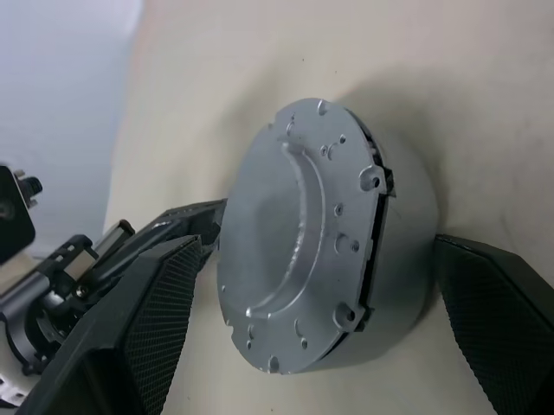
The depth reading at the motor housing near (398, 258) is 8.7 centimetres.
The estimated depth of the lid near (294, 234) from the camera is 10.0 centimetres.
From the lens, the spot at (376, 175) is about 8.0 centimetres away.
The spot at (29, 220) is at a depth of 16.1 centimetres.
